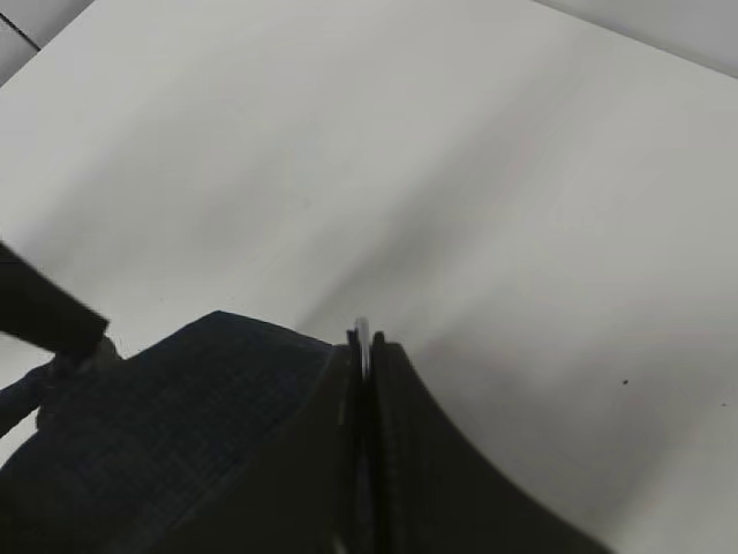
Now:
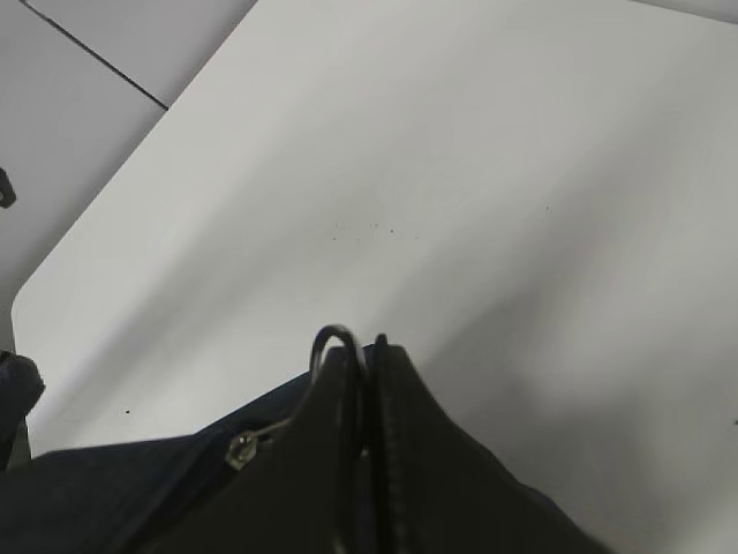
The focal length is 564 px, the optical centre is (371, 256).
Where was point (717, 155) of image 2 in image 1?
[633, 152]
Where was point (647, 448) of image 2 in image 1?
[565, 408]
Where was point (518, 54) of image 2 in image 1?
[454, 39]
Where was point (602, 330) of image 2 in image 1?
[528, 302]
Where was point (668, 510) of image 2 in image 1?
[583, 462]
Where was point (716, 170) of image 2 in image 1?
[631, 165]
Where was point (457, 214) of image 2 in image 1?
[391, 186]
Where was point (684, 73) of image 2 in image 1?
[606, 75]
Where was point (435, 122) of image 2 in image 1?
[370, 95]
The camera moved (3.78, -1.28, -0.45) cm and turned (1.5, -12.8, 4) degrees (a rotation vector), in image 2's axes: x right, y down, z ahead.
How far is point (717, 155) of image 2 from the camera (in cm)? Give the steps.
Match in image 1: (633, 152)
Lens distortion: small
Corrected for the turn = (633, 152) rotated by (-1.5, 12.8, -4) degrees = (796, 128)
Shift in x = 796 - 717 = 79 px
Pixels from centre = 796 - 371 = 425 px
Depth = (focal length · move right - pixels from centre · move ahead) / shift = (564 · 3.78 - 425 · (-0.45)) / 79 = (2131.92 - (-191.25)) / 79 = 2323.17 / 79 = 29.4 cm
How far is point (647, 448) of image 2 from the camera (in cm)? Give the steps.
Match in image 1: (565, 408)
Lens distortion: small
Corrected for the turn = (565, 408) rotated by (-1.5, 12.8, -4) degrees = (735, 422)
Shift in x = 735 - 647 = 88 px
Pixels from centre = 735 - 371 = 364 px
Depth = (focal length · move right - pixels from centre · move ahead) / shift = (564 · 3.78 - 364 · (-0.45)) / 88 = (2131.92 - (-163.8)) / 88 = 2295.72 / 88 = 26.1 cm
